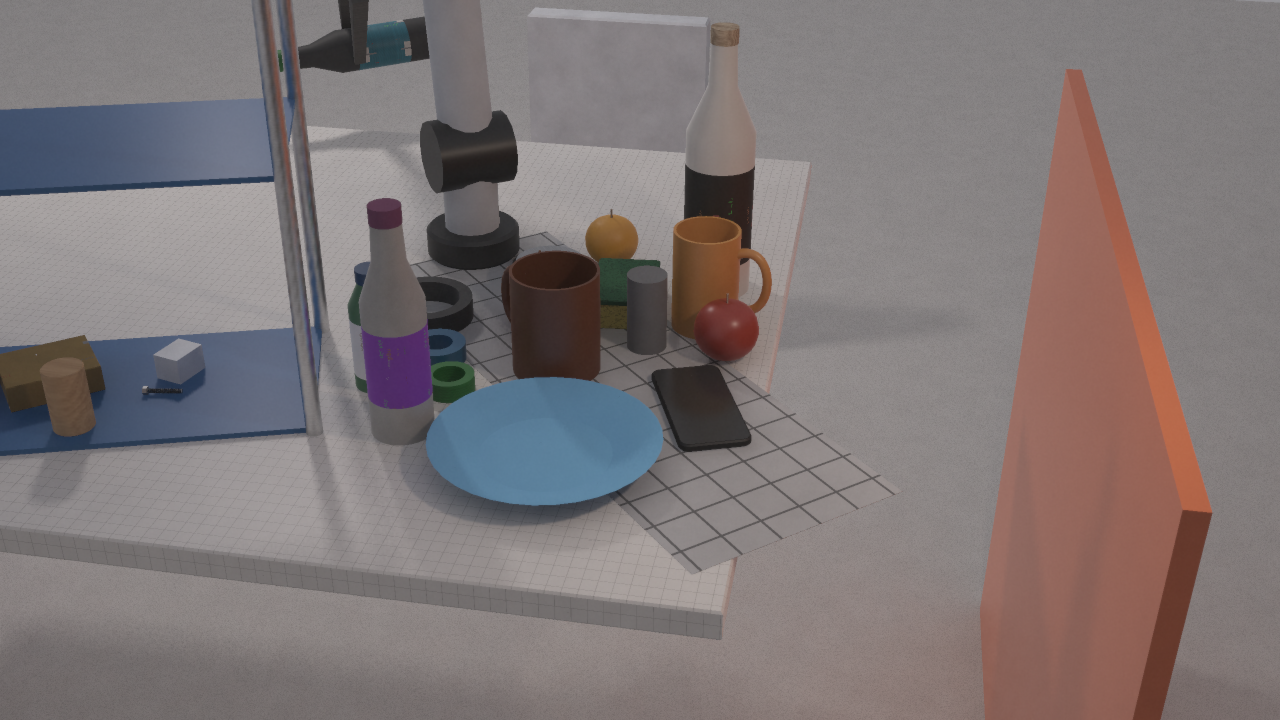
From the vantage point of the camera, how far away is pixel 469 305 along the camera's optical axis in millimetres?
1534

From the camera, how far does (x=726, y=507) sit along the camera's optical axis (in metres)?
1.249

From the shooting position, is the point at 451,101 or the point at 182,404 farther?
the point at 451,101

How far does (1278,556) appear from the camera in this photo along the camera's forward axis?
242.2cm

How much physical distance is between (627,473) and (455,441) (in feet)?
0.554

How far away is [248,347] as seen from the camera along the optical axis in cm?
148.3

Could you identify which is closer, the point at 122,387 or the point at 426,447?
the point at 426,447

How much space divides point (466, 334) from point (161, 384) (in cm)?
31.3

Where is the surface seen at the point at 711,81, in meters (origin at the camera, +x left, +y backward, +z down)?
(-0.075, -1.500, -0.294)

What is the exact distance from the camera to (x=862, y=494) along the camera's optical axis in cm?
126.7

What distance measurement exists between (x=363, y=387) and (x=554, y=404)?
195 mm

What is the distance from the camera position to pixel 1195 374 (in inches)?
116.55

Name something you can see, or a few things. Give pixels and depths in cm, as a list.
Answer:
- mug (709, 268): 147.3 cm
- cylinder (68, 396): 131.1 cm

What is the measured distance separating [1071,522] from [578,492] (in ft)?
1.794

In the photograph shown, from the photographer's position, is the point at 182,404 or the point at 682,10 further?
the point at 682,10

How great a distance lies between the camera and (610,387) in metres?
1.383

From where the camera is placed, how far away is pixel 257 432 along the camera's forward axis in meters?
1.342

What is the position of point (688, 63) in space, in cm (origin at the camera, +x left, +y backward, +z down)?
(-9.2, -269.7, -56.2)
